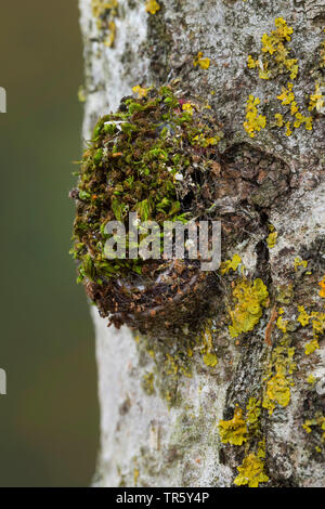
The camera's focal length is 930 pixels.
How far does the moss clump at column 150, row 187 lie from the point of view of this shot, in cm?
28.4 centimeters.
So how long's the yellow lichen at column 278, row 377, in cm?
2.3 centimeters.
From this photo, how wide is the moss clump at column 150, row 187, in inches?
1.6 inches.
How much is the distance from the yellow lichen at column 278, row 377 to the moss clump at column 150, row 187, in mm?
69 millimeters.
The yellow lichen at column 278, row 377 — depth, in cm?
27.1 centimeters.
